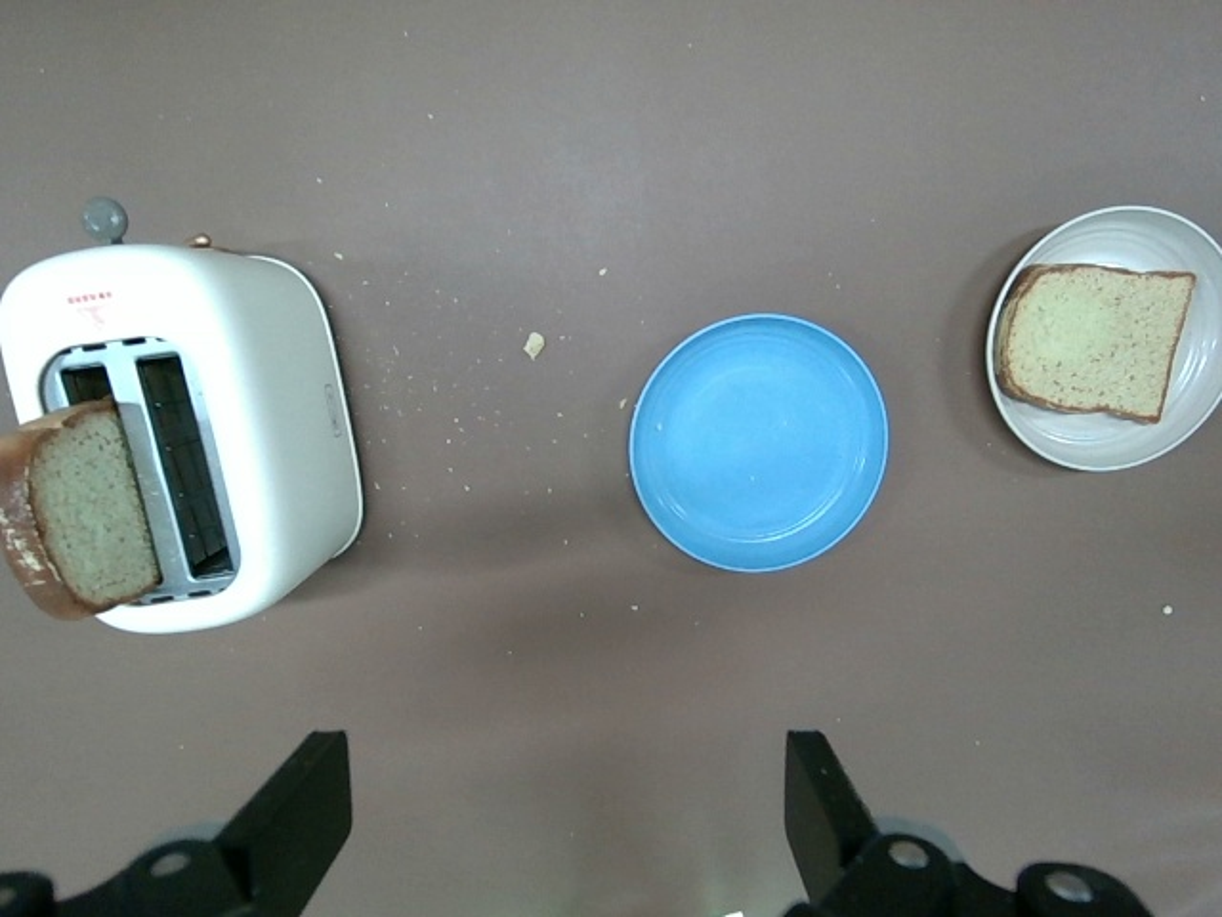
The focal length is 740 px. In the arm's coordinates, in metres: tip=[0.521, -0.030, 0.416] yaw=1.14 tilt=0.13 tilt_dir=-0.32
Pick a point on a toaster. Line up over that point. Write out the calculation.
Toaster: pixel (210, 344)
Spot straight below the gripper: (595, 430)
Gap right in the image ≈ -0.206 m
Gap up in the image ≈ 0.079 m
Image right, in the arm's axes = (cos(yaw), sin(yaw)) = (cos(1.14), sin(1.14)) = (0.418, 0.909)
Image up, in the arm's axes = (-sin(yaw), cos(yaw)) = (-0.909, 0.418)
Move = gap right × image right + gap up × image up = -0.206 × (0.418, 0.909) + 0.079 × (-0.909, 0.418) = (-0.158, -0.154) m
Target = tip + move = (0.521, -0.030) + (-0.158, -0.154) = (0.363, -0.184) m
Distance to move = √((-0.158)² + (-0.154)²) = 0.221 m
Lined up already (within 0.02 m)? 0.221 ≥ 0.02, so no
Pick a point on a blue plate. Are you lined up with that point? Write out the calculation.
Blue plate: pixel (757, 444)
Spot straight below the gripper: (595, 430)
Gap right in the image ≈ 0.126 m
Gap up in the image ≈ -0.013 m
Image right, in the arm's axes = (cos(yaw), sin(yaw)) = (cos(1.14), sin(1.14)) = (0.418, 0.909)
Image up, in the arm's axes = (-sin(yaw), cos(yaw)) = (-0.909, 0.418)
Move = gap right × image right + gap up × image up = 0.126 × (0.418, 0.909) + (-0.013) × (-0.909, 0.418) = (0.064, 0.109) m
Target = tip + move = (0.521, -0.030) + (0.064, 0.109) = (0.585, 0.079) m
Distance to move = √(0.064² + 0.109²) = 0.126 m
Lined up (within 0.02 m)? 0.126 ≥ 0.02, so no
